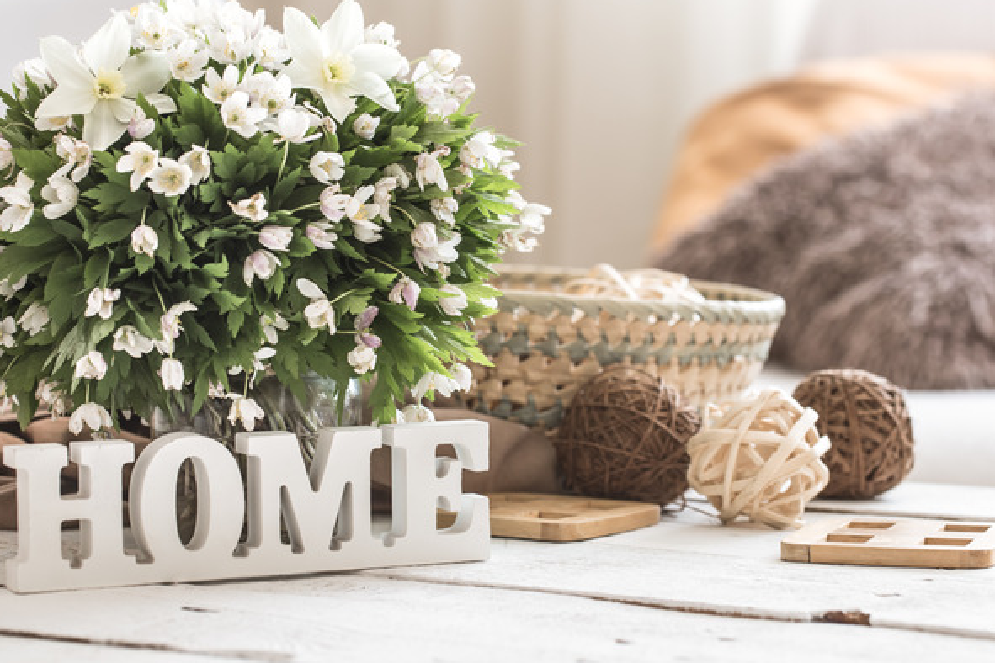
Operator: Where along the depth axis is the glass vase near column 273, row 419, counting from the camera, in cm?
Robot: 88.2 centimeters
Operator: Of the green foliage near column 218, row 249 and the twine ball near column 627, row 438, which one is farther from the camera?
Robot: the twine ball
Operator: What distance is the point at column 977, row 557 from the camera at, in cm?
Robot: 89.0 centimeters
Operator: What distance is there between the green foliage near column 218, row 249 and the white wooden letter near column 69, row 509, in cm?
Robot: 11.8 centimeters
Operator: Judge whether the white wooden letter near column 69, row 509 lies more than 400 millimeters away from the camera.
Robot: yes
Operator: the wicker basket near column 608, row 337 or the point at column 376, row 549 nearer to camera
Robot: the point at column 376, row 549
